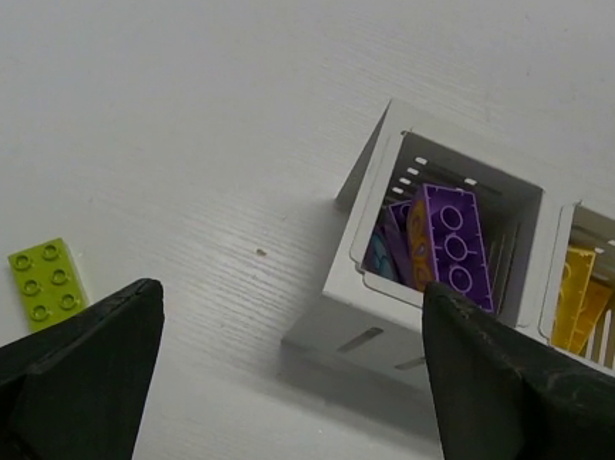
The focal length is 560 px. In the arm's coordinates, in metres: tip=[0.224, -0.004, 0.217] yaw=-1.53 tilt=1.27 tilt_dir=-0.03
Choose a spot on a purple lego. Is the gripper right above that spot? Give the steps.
Purple lego: at (442, 229)
Where the gripper would land: (229, 379)
Error right in the image: about 0.091 m
Error up in the image: about 0.062 m
Image right, in the arm's axes = (cos(yaw), sin(yaw)) = (cos(-1.53), sin(-1.53)) = (0.041, -0.999)
Image up, in the arm's axes = (-sin(yaw), cos(yaw)) = (0.999, 0.041)
Move = error right * image right + error up * image up = 0.091 * (0.041, -0.999) + 0.062 * (0.999, 0.041) = (0.066, -0.088) m
Goal = tip + move = (0.224, -0.004) + (0.066, -0.088) = (0.290, -0.092) m
Distance to move = sqrt(0.066^2 + (-0.088)^2) = 0.110 m
Lined up (within 0.02 m)? 0.110 >= 0.02, so no
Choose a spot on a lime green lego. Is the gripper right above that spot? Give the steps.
Lime green lego: at (51, 293)
Where the gripper would land: (229, 379)
Error right in the image: about -0.107 m
Error up in the image: about 0.044 m
Image right, in the arm's axes = (cos(yaw), sin(yaw)) = (cos(-1.53), sin(-1.53)) = (0.041, -0.999)
Image up, in the arm's axes = (-sin(yaw), cos(yaw)) = (0.999, 0.041)
Move = error right * image right + error up * image up = -0.107 * (0.041, -0.999) + 0.044 * (0.999, 0.041) = (0.040, 0.109) m
Goal = tip + move = (0.224, -0.004) + (0.040, 0.109) = (0.264, 0.105) m
Distance to move = sqrt(0.040^2 + 0.109^2) = 0.116 m
Lined up (within 0.02 m)? 0.116 >= 0.02, so no
